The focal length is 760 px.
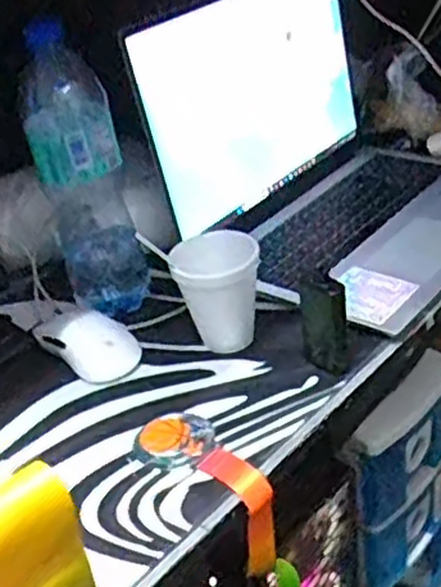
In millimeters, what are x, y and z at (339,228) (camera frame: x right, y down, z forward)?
(131, -71, 842)

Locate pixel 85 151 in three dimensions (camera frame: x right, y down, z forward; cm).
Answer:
(-11.8, -12.4, 69.0)

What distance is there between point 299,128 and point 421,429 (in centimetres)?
39.2

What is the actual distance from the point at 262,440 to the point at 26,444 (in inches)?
7.47

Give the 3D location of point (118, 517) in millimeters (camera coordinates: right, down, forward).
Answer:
(-73, 160, 540)

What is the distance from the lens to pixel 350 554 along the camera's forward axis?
32.76 inches

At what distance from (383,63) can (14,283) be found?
1.738 feet

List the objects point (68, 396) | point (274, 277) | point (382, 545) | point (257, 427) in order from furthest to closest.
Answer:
point (382, 545)
point (274, 277)
point (68, 396)
point (257, 427)

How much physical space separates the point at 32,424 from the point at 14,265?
0.233m

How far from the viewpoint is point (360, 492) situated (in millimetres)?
801

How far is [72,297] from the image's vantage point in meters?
0.786

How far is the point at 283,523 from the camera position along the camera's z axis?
74.5cm

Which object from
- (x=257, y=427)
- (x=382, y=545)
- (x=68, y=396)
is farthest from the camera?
(x=382, y=545)

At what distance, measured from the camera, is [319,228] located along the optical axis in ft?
2.778

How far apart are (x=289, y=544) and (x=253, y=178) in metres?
0.412

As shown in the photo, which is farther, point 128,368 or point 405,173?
point 405,173

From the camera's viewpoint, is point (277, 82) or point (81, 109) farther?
point (277, 82)

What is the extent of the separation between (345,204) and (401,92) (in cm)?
20.9

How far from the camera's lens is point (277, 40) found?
921mm

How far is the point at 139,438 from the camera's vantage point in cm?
60.0

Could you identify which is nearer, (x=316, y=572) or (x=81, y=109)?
(x=81, y=109)

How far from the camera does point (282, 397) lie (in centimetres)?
62.0

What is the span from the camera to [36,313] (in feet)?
2.612
